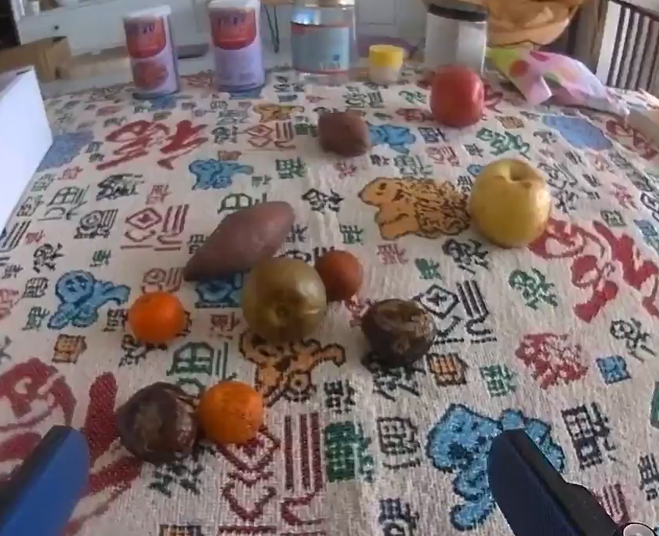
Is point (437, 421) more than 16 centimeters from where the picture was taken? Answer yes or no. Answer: yes
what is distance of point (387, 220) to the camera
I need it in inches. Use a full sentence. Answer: Point (387, 220) lies at roughly 14.7 inches from the camera.
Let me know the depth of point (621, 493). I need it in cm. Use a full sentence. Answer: The range from the camera to point (621, 493) is 20.2 centimeters.
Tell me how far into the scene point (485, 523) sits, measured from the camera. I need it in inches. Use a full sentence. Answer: Point (485, 523) has a depth from the camera of 7.7 inches.
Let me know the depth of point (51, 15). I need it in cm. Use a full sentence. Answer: The camera sees point (51, 15) at a depth of 232.7 centimeters.
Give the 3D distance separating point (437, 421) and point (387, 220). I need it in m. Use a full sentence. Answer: Measured in 3D, the distance from point (437, 421) to point (387, 220) is 0.178 meters.
